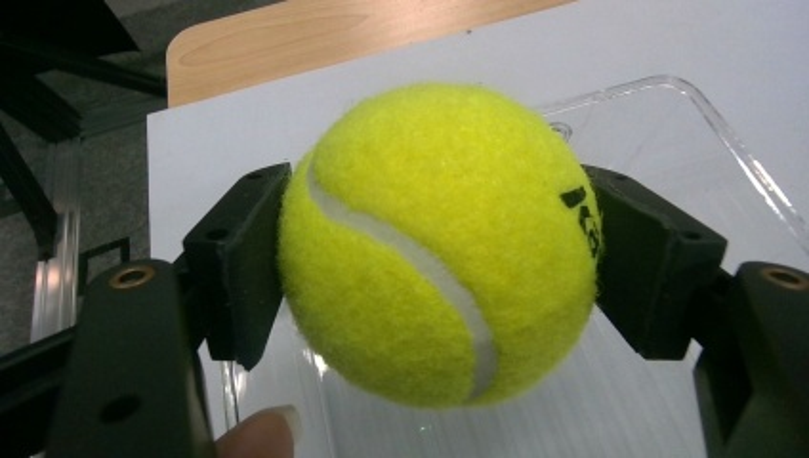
- Tell me if the tennis ball is wider than 100 mm.
[a] Yes
[b] No
- b
- What's the depth of the tennis ball in this frame?
[a] 31 mm
[b] 72 mm
[c] 47 mm
- b
